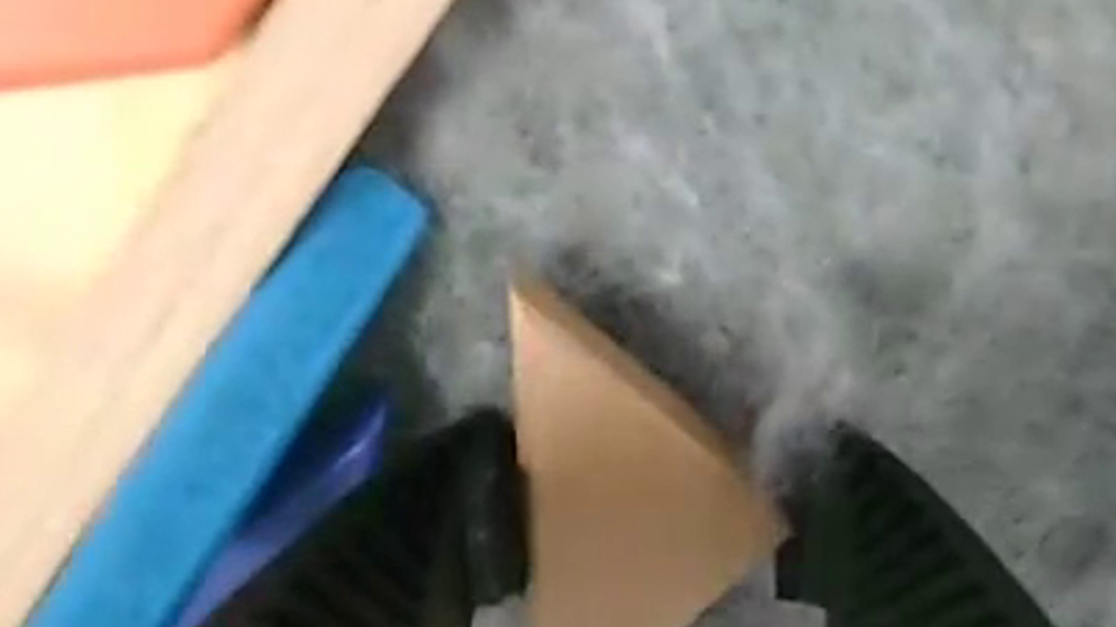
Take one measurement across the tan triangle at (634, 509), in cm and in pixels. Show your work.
Actual span ~ 2.3 cm
Endpoints: (530, 516), (774, 501)
Span in pixels = sqrt((774 - 530)**2 + (516 - 501)**2) = 244 px
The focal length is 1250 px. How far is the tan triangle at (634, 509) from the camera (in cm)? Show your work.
Depth = focal length * actual span / span in pixels = 1250 * 2.3 / 244 = 11.8 cm
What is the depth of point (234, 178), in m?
0.101
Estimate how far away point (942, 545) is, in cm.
10.6
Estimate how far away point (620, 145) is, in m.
0.109
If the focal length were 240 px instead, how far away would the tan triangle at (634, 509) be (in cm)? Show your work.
Depth = focal length * actual span / span in pixels = 240 * 2.3 / 244 = 2.3 cm
